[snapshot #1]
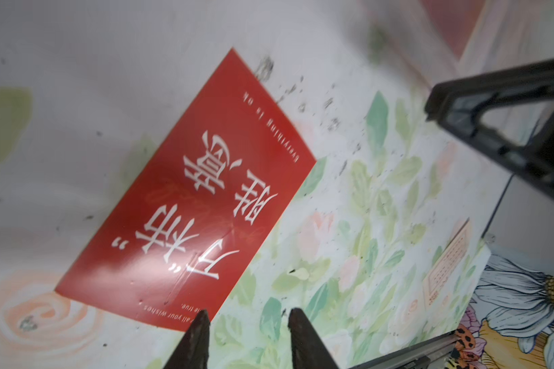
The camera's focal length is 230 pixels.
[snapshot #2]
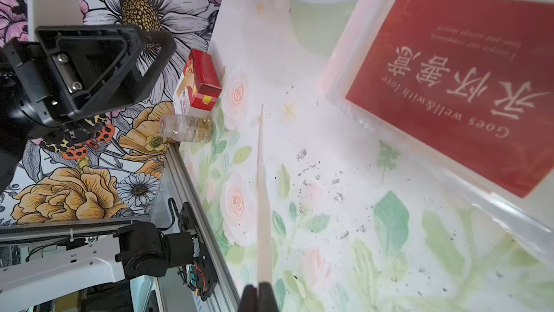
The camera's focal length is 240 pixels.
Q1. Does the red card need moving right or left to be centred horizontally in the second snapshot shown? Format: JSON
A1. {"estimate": "left"}

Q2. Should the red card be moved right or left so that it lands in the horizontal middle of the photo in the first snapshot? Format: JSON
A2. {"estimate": "right"}

